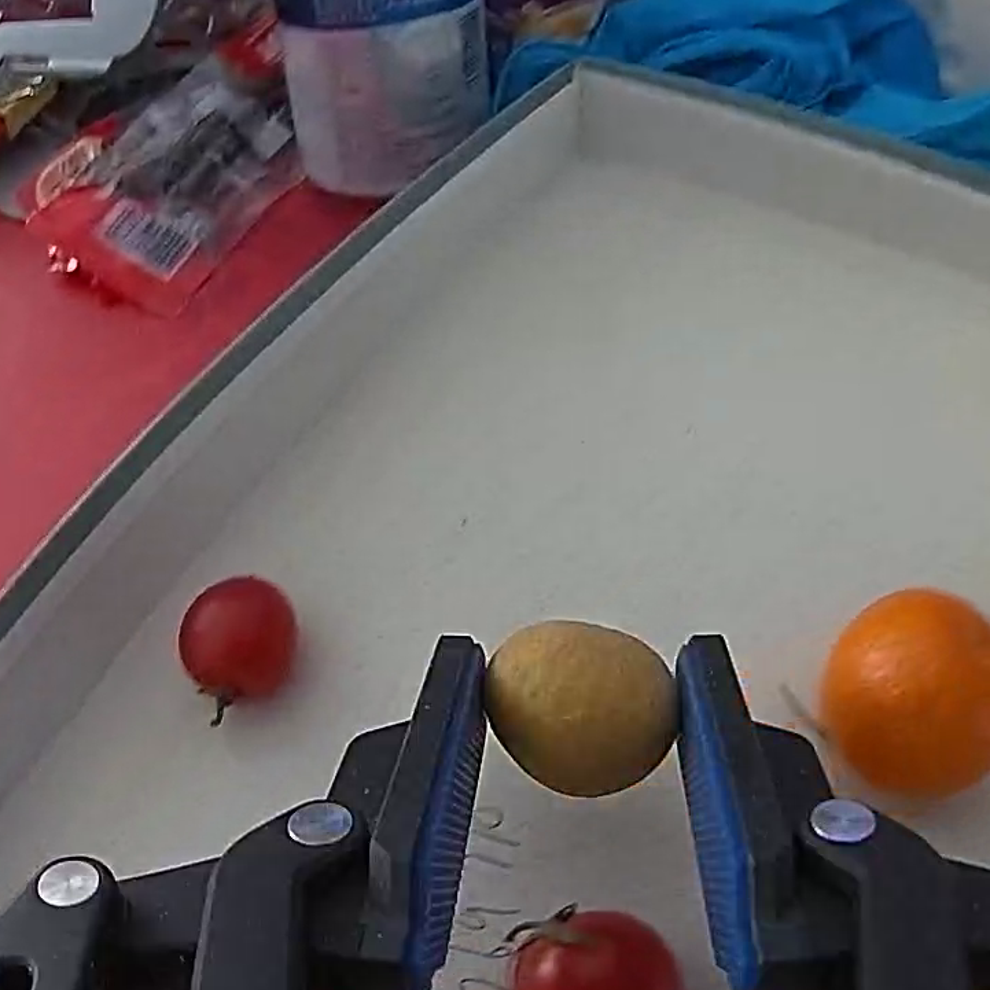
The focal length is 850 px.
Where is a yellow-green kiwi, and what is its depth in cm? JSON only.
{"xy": [581, 706], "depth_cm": 10.4}
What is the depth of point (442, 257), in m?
0.212
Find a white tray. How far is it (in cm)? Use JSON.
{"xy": [736, 284], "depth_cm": 22.1}
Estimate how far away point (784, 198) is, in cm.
24.2
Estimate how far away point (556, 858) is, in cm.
12.6
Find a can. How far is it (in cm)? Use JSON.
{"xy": [379, 24], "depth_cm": 20.4}
